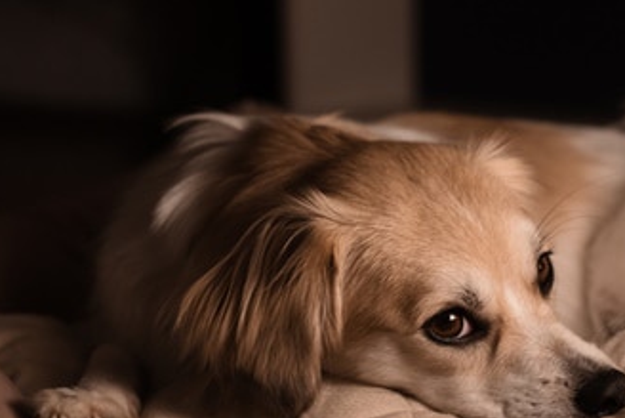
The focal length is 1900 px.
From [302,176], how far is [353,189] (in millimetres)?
96

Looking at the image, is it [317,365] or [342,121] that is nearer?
[317,365]

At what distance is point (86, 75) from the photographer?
21.2 ft

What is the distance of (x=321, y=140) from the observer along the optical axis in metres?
2.22

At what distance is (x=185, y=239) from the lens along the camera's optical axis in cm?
219

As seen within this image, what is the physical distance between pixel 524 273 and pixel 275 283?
11.7 inches

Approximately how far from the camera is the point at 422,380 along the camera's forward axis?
80.5 inches

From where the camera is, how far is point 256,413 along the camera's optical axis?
202 centimetres

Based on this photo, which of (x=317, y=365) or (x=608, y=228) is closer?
(x=317, y=365)

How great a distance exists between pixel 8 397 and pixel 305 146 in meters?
0.44

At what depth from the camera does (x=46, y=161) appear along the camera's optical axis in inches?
212

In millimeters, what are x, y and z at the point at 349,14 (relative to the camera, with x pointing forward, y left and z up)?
(4738, -93, 482)

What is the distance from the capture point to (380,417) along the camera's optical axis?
1985 mm

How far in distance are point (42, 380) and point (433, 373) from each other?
1.71ft

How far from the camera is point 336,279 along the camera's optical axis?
6.57 feet

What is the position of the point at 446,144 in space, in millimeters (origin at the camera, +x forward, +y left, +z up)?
(2333, -165, 80)

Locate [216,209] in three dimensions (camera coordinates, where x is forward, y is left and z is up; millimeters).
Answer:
(2182, 109, 0)

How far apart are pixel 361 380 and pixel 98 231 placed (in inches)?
33.2

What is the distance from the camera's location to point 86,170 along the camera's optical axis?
17.0 ft

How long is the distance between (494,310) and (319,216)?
0.22 m
